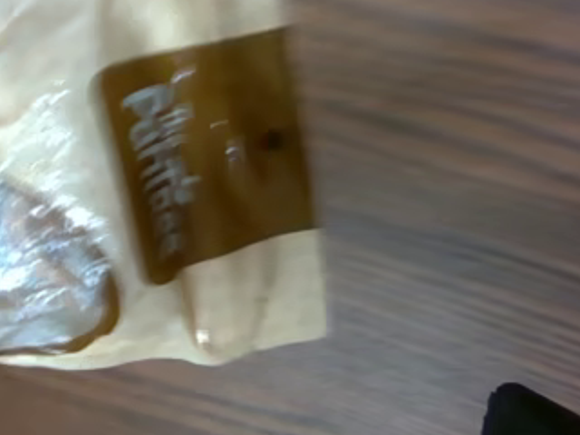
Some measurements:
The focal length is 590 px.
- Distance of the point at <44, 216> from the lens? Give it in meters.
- About 0.188 meters
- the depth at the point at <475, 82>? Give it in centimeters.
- About 17.7 centimeters
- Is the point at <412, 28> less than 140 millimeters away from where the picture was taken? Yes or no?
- No
